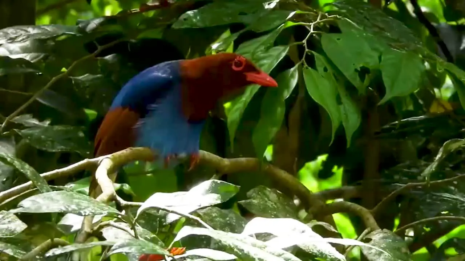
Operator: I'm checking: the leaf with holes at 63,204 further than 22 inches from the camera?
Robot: yes
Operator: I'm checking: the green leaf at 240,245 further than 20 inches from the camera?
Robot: yes
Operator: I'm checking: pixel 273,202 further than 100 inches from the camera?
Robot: no
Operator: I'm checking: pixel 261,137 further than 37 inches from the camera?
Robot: yes
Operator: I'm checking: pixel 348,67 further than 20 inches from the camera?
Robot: yes
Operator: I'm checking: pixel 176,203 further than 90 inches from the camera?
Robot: no
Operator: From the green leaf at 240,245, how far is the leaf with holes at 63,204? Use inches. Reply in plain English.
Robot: Somewhere around 7.3 inches.
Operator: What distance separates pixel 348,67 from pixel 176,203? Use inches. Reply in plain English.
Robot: 16.4 inches
